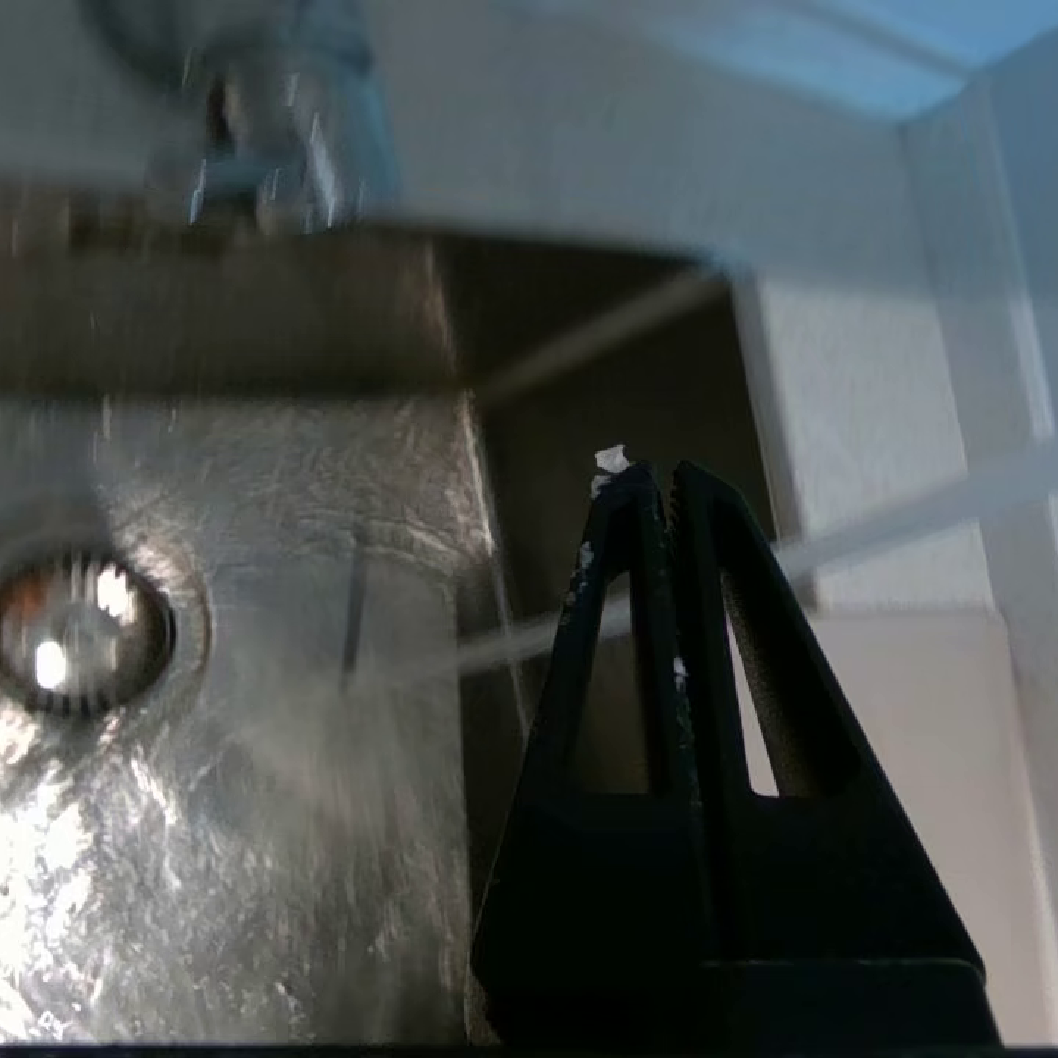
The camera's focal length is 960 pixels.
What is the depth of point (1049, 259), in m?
0.505
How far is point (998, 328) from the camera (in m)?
0.527
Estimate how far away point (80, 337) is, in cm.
39.1
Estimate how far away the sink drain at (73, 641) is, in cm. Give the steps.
Actual size: about 7.8 cm
Edges: (59, 713), (91, 553)
Size in the image = sqrt((91 - 59)^2 + (713 - 553)^2) = 163 px
Depth = focal length * actual size / size in the image = 960 * 7.8 / 163 = 45.9 cm
